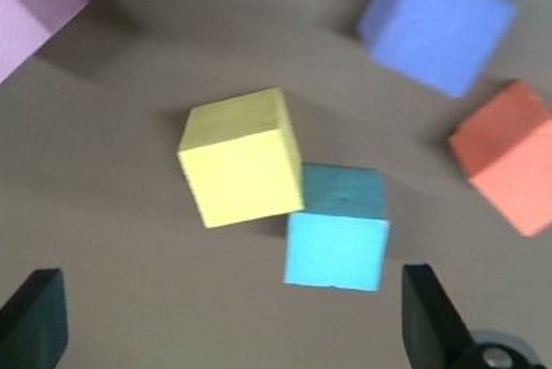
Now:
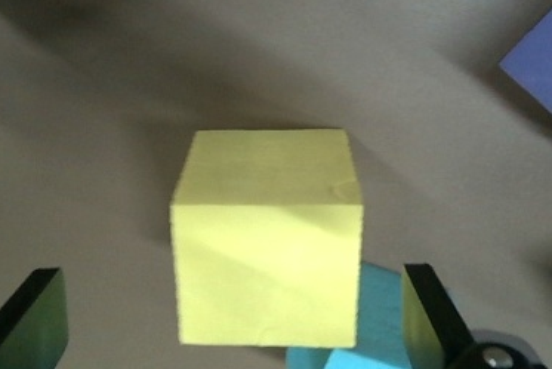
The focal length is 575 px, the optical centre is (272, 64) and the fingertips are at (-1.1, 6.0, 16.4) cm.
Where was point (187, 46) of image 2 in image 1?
[172, 61]
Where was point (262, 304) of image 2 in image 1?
[242, 197]
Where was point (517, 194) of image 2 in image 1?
[398, 101]
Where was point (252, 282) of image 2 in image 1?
[234, 186]
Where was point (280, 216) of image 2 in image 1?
[237, 145]
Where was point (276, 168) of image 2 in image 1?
[236, 119]
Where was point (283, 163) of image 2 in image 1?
[240, 115]
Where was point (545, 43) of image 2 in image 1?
[372, 10]
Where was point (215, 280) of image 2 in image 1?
[214, 190]
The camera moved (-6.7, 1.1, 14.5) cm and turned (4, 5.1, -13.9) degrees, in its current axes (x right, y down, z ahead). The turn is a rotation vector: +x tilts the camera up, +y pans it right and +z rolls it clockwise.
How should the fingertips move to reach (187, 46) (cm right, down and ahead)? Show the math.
Same point in image 1: (172, 61)
Lens distortion: small
With the camera's turn undone = (172, 61) rotated by (-4, -5.1, 13.9) degrees = (118, 70)
Parallax in x = 118 − 187 = -69 px
Pixels from centre = 118 − 272 = -154 px
Depth = (focal length × move right − pixels from centre × move ahead) / parallax = (575 × (-6.7) − (-154) × 14.5) / (-69) = (-3852.5 − (-2233)) / (-69) = -1619.5 / (-69) = 23.5 cm
Right of the camera = (x − centre x) × depth / focal length = (187 − 272) × 23.5 / 575 = -3.5 cm
Down from the camera = (y − centre y) × depth / focal length = (46 − 64) × 23.5 / 575 = -0.7 cm
From the fingertips = (right, down, depth) − fingertips = (-3.5, -0.7, 23.5) − (-1.1, 6.0, 16.4) = (-2.4, -6.7, 7.1) cm
Would the fingertips close on that exact spot? no
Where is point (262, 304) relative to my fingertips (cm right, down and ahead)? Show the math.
Same point in image 1: (242, 197)
Lens distortion: small
With the camera's turn undone = (242, 197) rotated by (-4, -5.1, 13.9) degrees = (153, 224)
Parallax in x = 153 − 262 = -109 px
Pixels from centre = 153 − 272 = -119 px
Depth = (focal length × move right − pixels from centre × move ahead) / parallax = (575 × (-6.7) − (-119) × 14.5) / (-109) = (-3852.5 − (-1725.5)) / (-109) = -2127 / (-109) = 19.5 cm
Right of the camera = (x − centre x) × depth / focal length = (262 − 272) × 19.5 / 575 = -0.3 cm
Down from the camera = (y − centre y) × depth / focal length = (304 − 64) × 19.5 / 575 = 8.1 cm
From the fingertips = (right, down, depth) − fingertips = (-0.3, 8.1, 19.5) − (-1.1, 6.0, 16.4) = (0.8, 2.1, 3.1) cm
Would the fingertips close on that exact spot? no
